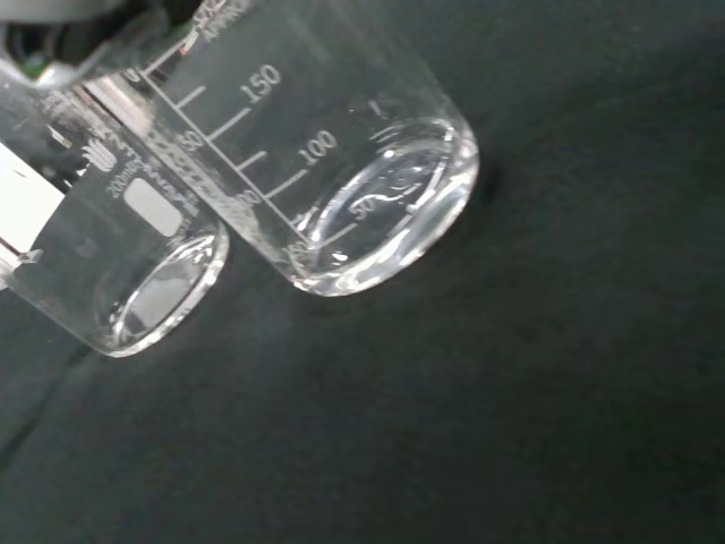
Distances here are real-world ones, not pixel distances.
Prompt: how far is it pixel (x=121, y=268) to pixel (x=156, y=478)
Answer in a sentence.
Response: Going straight from pixel (x=121, y=268) to pixel (x=156, y=478) covers 8.2 centimetres.

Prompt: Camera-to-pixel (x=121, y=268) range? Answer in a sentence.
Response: The range from the camera to pixel (x=121, y=268) is 23.2 centimetres.

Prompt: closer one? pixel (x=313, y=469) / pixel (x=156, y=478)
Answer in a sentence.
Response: When pixel (x=313, y=469) and pixel (x=156, y=478) are compared by distance to the camera, the closer is pixel (x=313, y=469).

